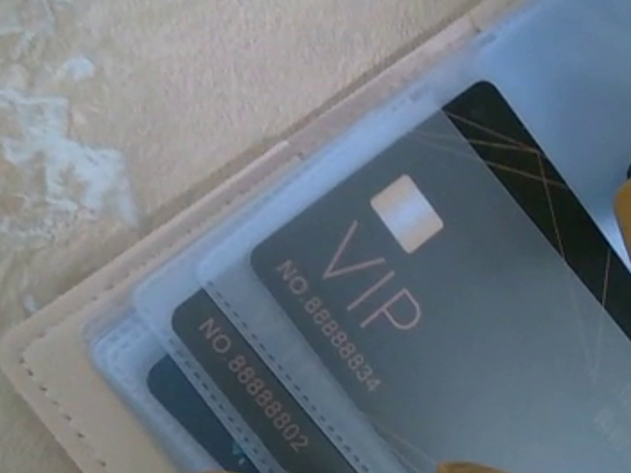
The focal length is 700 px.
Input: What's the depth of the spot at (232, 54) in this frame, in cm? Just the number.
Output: 12.5
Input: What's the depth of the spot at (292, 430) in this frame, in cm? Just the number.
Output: 11.3
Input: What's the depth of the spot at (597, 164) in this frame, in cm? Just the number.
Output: 13.4
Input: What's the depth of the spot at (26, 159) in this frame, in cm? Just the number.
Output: 11.6
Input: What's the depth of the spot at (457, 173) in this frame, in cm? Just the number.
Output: 12.0
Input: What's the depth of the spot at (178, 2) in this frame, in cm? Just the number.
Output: 12.4
